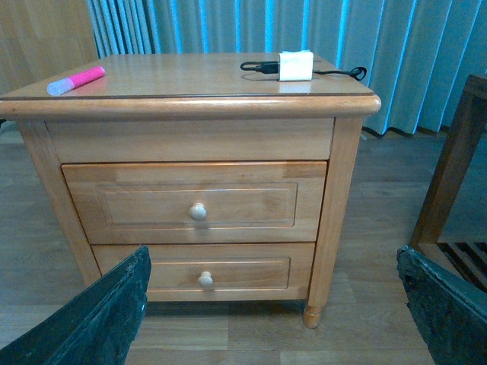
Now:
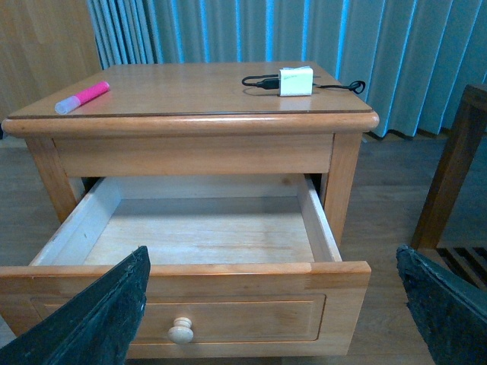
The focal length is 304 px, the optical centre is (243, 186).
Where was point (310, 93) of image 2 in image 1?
[310, 78]
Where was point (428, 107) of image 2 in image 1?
[427, 105]
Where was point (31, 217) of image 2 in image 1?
[27, 211]
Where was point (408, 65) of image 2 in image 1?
[408, 62]
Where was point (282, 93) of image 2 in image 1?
[282, 78]
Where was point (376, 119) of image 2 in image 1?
[378, 102]
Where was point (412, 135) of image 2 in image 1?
[412, 133]
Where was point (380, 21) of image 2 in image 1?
[380, 18]
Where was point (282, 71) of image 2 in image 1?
[282, 54]
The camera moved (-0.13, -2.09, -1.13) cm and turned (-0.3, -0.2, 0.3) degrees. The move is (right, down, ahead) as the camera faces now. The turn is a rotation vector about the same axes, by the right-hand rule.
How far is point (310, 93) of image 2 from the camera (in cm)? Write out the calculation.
In image 1: (310, 78)
Lens distortion: small
Corrected for the turn = (310, 78) rotated by (0.3, 0.2, -0.3) degrees = (311, 76)
Parallax in y = 76 - 93 = -17 px
Pixels from centre = 76 - 186 = -110 px
Depth = (focal length * move down - pixels from centre * move ahead) / parallax = (304 * (-2.09) - (-110) * (-1.13)) / (-17) = (-635.36 - 124.3) / (-17) = -759.66 / (-17) = 44.7 cm
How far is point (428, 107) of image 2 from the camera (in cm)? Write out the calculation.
In image 1: (427, 105)
Lens distortion: small
Corrected for the turn = (427, 105) rotated by (0.3, 0.2, -0.3) degrees = (428, 102)
Parallax in y = 102 - 107 = -5 px, too small to triangulate
Estimated depth: about 144.8 cm
